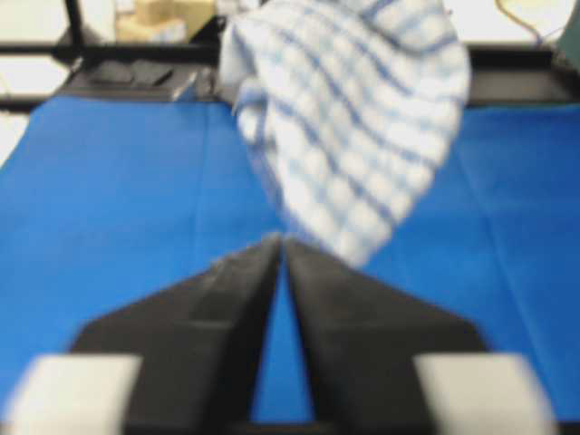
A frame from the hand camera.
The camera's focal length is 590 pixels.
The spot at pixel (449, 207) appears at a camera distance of 23 inches.
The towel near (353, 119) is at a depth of 9 inches.
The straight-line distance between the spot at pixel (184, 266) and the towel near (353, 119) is 13 inches.
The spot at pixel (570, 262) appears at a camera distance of 21 inches.
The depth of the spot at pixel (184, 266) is 21 inches.
